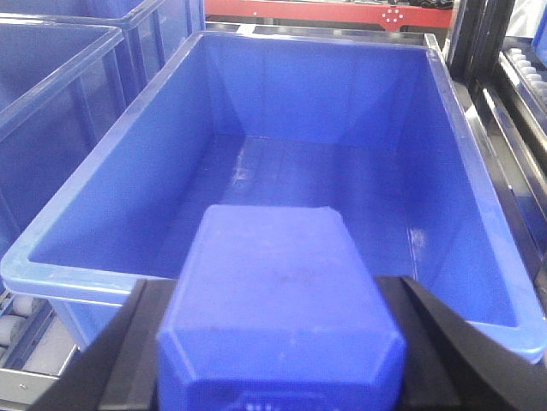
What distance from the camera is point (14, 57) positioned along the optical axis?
0.695 m

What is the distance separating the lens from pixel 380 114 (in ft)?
2.180

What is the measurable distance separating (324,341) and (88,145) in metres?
0.577

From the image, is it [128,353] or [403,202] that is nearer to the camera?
[128,353]

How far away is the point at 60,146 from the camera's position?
20.31 inches

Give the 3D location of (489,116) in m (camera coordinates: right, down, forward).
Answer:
(0.415, -0.172, 0.813)

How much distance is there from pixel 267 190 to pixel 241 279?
0.525 meters

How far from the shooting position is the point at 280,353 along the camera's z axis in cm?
6.6

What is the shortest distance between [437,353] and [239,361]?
0.043 metres

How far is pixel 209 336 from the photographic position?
0.067m

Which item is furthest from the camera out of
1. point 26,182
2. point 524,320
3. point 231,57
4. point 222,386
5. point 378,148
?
point 378,148

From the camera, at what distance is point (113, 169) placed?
0.397 meters

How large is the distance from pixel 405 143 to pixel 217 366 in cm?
62.1

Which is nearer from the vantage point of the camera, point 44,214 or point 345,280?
point 345,280

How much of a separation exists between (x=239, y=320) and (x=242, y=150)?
0.623 meters

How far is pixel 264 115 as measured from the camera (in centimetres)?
68.7

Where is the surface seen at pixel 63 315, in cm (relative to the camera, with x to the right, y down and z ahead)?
(-15.1, 7.9, 30.9)

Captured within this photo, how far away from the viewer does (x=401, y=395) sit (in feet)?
0.238

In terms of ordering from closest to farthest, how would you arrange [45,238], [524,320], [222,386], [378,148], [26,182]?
[222,386]
[524,320]
[45,238]
[26,182]
[378,148]

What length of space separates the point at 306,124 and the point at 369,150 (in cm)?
11.0

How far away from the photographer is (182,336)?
66mm

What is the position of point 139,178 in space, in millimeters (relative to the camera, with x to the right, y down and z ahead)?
(-142, -28, 450)

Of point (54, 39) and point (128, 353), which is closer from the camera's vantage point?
point (128, 353)
